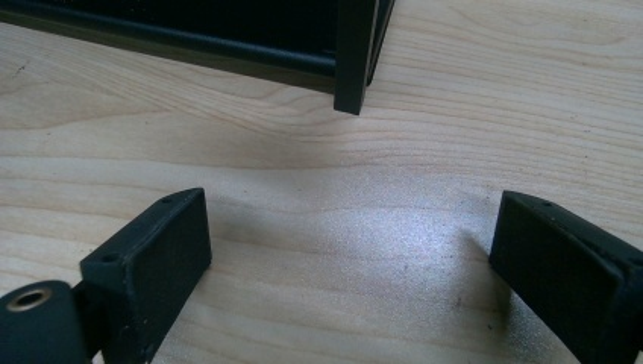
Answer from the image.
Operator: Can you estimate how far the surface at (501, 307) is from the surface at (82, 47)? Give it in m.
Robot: Roughly 0.235 metres
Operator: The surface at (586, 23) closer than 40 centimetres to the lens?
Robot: Yes
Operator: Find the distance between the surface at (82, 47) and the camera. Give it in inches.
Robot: Roughly 6.9 inches
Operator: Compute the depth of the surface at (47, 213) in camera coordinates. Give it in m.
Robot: Roughly 0.137 metres
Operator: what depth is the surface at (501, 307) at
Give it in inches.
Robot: Roughly 4.8 inches
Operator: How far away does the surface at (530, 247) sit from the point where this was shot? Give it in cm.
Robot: Roughly 8.5 centimetres
